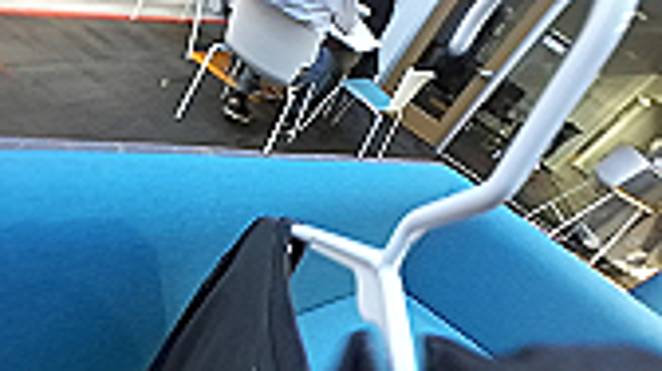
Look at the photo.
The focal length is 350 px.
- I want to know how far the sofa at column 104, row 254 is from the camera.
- 0.36 m
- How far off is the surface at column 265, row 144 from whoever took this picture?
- 2.09 m
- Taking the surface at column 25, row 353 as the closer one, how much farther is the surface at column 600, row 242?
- 2.63 m
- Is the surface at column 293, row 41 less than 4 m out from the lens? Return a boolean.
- true
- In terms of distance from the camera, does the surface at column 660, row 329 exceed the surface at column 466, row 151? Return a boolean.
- false
